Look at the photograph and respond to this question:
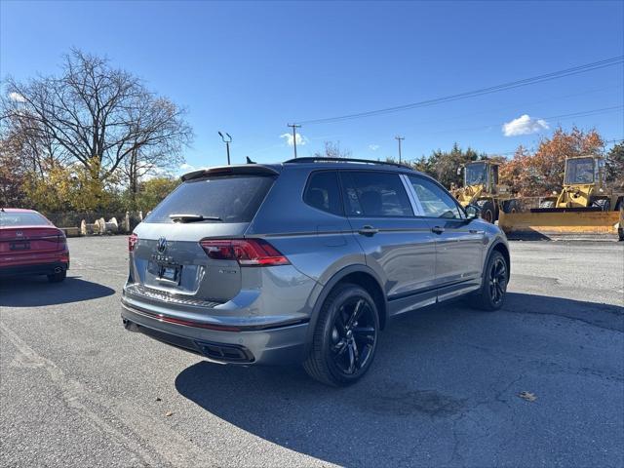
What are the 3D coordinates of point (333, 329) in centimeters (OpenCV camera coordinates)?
(17, 76, 347)

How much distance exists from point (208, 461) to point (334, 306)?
1.38 metres

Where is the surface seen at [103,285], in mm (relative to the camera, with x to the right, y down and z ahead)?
(-4113, 1011, 8602)

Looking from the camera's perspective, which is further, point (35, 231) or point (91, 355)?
point (35, 231)

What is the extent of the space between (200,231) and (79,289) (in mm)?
6209

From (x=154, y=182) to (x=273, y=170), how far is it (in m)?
42.4

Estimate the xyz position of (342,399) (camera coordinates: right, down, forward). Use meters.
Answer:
(0.24, 1.29, 3.39)

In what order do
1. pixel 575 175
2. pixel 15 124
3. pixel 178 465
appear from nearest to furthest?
pixel 178 465, pixel 575 175, pixel 15 124

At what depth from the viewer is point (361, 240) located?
3.71 m

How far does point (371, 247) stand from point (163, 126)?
44.4 metres

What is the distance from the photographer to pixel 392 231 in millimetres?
4082

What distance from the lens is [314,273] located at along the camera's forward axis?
128 inches

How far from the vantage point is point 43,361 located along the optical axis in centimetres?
431

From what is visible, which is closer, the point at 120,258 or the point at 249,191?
the point at 249,191

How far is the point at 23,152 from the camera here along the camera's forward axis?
3975cm

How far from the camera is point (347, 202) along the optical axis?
3.83 m

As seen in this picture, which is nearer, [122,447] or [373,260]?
[122,447]

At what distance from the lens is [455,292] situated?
5027mm

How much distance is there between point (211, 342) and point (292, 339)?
568mm

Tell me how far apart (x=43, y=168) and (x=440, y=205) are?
44.4 meters

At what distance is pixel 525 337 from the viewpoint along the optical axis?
4793mm

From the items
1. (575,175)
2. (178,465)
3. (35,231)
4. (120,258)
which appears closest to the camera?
(178,465)

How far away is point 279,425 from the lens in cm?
302
